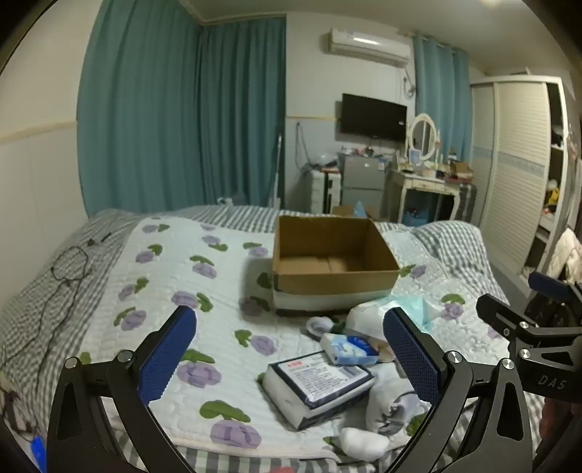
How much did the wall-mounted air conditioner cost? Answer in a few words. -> Can't tell from the photo.
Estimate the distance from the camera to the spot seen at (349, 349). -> around 26 cm
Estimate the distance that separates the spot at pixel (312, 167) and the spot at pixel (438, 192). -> around 130 cm
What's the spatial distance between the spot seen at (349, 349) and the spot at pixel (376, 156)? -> around 201 cm
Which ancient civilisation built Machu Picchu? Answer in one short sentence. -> The Inca built Machu Picchu.
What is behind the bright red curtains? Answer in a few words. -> The curtains are blue-green, not red.
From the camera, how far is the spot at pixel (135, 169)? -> around 113 cm
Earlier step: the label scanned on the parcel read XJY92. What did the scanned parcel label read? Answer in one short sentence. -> The scanned parcel label read XJY92.
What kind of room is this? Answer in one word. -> Bedroom
